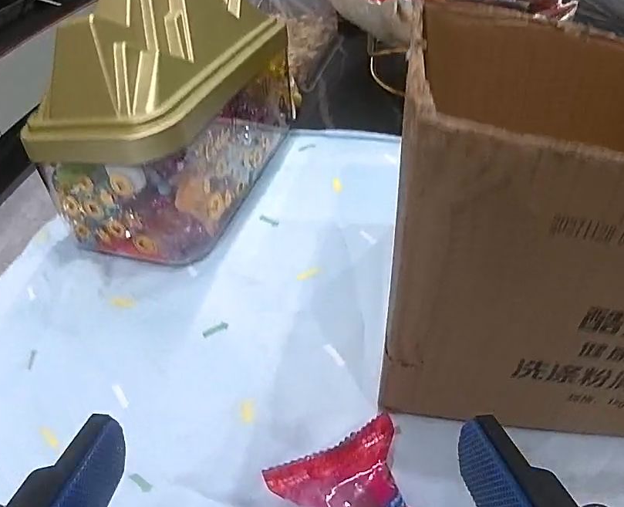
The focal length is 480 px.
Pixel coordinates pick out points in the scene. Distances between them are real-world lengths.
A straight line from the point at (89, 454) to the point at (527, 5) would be 0.48 meters long.
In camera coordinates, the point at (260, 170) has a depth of 0.36 meters.
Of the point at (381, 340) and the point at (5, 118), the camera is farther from the point at (5, 118).
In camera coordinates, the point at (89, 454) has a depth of 0.08 meters.
